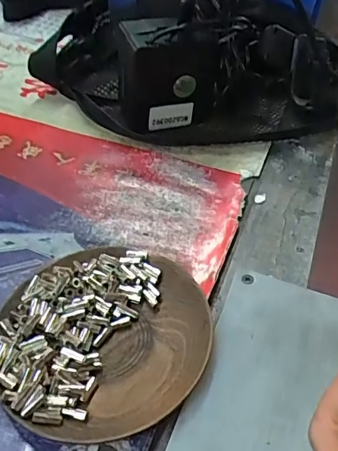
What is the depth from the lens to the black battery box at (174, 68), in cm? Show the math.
Edges: (166, 17), (166, 128)
Actual size across the view ~ 9.5 cm
Apparent size = 128 - 17 = 111 px
Focal length ~ 470 px
Distance = focal length * actual size / apparent size = 470 * 9.5 / 111 = 40.2 cm
